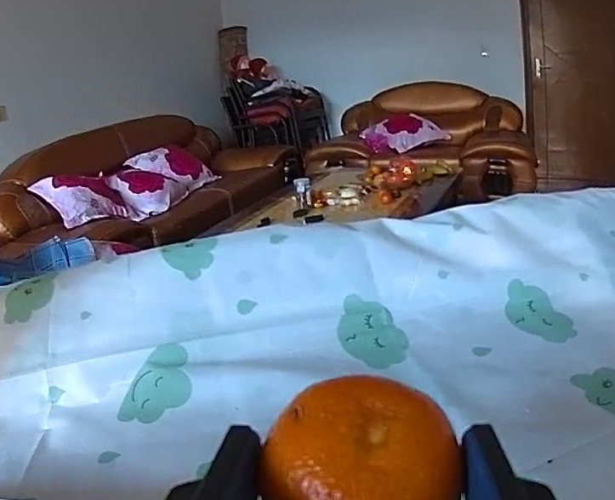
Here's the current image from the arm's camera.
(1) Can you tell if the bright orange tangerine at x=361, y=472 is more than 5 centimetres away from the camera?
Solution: Yes.
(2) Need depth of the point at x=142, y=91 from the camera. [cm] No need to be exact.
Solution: 357
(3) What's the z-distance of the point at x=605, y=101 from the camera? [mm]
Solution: 3614
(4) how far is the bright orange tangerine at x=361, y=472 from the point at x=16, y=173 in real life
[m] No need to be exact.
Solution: 2.82
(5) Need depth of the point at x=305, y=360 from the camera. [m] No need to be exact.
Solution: 0.32
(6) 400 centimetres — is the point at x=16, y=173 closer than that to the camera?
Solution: Yes.
